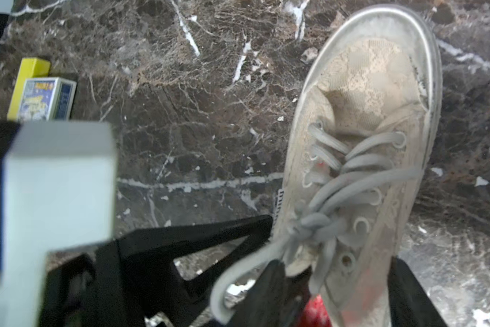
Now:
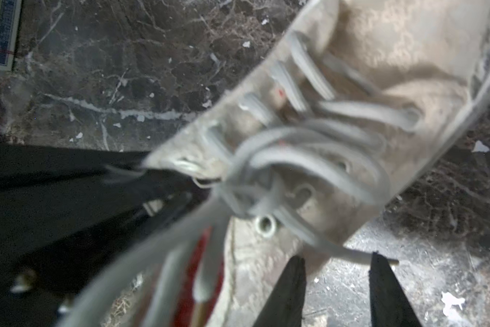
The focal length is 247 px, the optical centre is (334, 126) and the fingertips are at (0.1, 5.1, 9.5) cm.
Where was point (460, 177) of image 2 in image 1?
[470, 207]
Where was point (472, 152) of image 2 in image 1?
[475, 186]
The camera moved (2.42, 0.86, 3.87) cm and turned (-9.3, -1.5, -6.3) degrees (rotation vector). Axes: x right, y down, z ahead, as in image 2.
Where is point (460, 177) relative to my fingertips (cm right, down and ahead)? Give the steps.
Match in image 1: (470, 207)
Lens distortion: small
Without the rotation = (470, 207) rotated by (9.3, 1.5, 6.3) degrees = (465, 179)
Parallax in x = 465 - 460 = 5 px, too small to triangulate
Estimated depth ≈ 13.5 cm
Right of the camera ≈ 6.9 cm
Down from the camera ≈ 2.6 cm
Offset = (right, down, depth) - fingertips = (6.9, 2.6, 13.5) - (0.1, 5.1, 9.5) = (6.8, -2.5, 4.0) cm
Between the fingers? no
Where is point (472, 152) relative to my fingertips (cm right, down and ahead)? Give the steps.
Match in image 1: (475, 186)
Lens distortion: small
Without the rotation = (475, 186) rotated by (9.3, 1.5, 6.3) degrees = (474, 161)
Parallax in y = 161 - 152 = 9 px, too small to triangulate
Estimated depth ≈ 13.4 cm
Right of the camera ≈ 7.6 cm
Down from the camera ≈ 1.3 cm
Offset = (right, down, depth) - fingertips = (7.6, 1.3, 13.4) - (0.1, 5.1, 9.5) = (7.5, -3.8, 3.9) cm
Between the fingers? no
